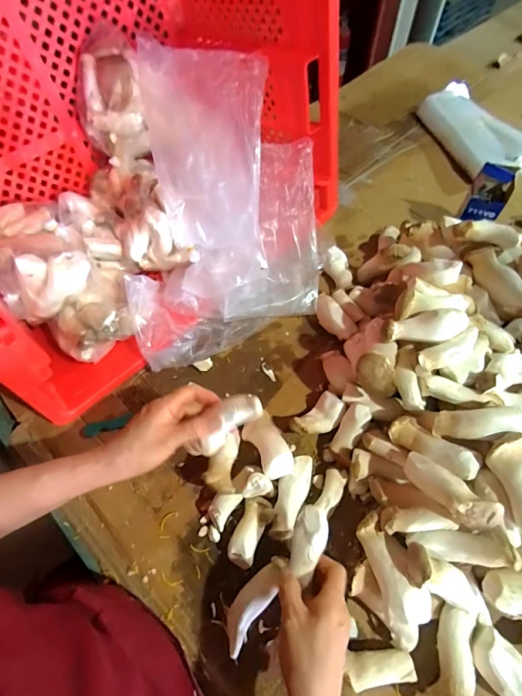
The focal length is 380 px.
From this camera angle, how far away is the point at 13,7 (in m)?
0.54

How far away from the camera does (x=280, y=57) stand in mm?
611

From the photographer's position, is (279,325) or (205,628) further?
(279,325)

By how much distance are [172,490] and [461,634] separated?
371mm

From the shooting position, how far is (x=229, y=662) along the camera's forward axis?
15.76 inches

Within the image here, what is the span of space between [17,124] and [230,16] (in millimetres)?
384

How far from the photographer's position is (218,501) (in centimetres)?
45.8

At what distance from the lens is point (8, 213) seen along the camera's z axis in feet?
2.05

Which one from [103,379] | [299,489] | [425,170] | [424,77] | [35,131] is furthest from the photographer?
[424,77]

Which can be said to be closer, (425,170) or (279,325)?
(279,325)

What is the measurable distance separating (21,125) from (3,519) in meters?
0.59

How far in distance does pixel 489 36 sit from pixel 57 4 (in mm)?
1298

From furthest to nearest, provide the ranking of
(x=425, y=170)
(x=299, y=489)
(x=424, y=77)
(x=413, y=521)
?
(x=424, y=77) > (x=425, y=170) > (x=299, y=489) > (x=413, y=521)

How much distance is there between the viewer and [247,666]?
0.40 m

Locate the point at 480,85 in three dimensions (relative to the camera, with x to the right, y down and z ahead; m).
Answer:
(0.617, -0.732, 1.058)

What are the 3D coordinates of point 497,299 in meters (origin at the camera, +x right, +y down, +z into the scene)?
(0.363, -0.074, 0.566)

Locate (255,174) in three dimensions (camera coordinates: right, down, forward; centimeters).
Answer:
(-0.7, -24.4, 54.5)

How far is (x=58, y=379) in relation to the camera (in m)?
0.58

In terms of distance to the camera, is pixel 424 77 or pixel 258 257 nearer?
pixel 258 257

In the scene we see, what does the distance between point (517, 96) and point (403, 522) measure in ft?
4.00

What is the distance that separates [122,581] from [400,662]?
327 mm

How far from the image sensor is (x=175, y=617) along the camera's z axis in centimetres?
42.6

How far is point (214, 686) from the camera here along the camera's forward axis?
0.39m
